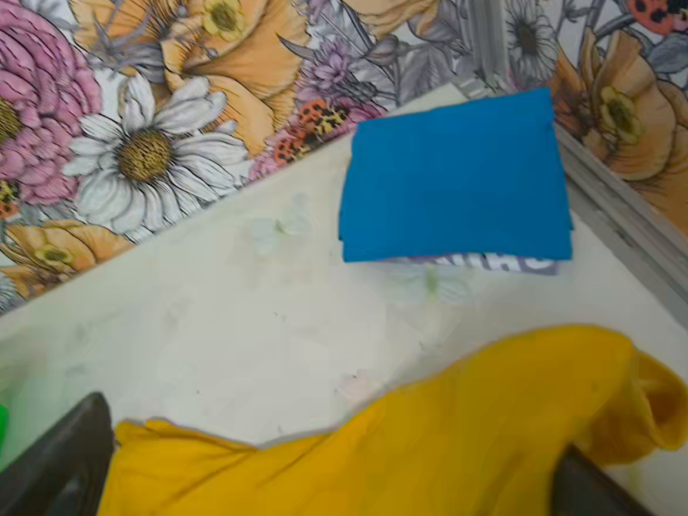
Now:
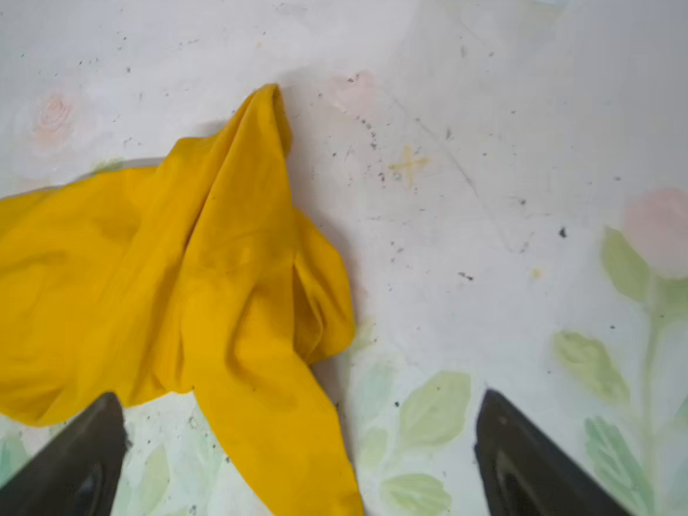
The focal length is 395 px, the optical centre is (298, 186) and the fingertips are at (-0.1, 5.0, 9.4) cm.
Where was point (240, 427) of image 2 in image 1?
out of view
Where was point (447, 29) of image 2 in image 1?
[407, 331]
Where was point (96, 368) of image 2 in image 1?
out of view
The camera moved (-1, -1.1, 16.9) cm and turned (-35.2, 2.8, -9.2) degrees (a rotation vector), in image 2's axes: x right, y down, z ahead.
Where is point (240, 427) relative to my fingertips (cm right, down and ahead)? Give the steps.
Same point in image 1: out of view, so can't triangulate
Depth by eye: about 24.6 cm
Right of the camera: about -3.6 cm
Down from the camera: about 14.0 cm
Offset = (right, down, depth) - fingertips = (-3.6, 14.0, 24.6) - (-0.1, 5.0, 9.4) = (-3.5, 9.0, 15.2) cm
Between the fingers? no
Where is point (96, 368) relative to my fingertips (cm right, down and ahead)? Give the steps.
Same point in image 1: out of view, so can't triangulate
Depth by eye: about 27.3 cm
Right of the camera: about -14.0 cm
Down from the camera: about 11.7 cm
Offset = (right, down, depth) - fingertips = (-14.0, 11.7, 27.3) - (-0.1, 5.0, 9.4) = (-13.9, 6.7, 17.9) cm
Between the fingers? no
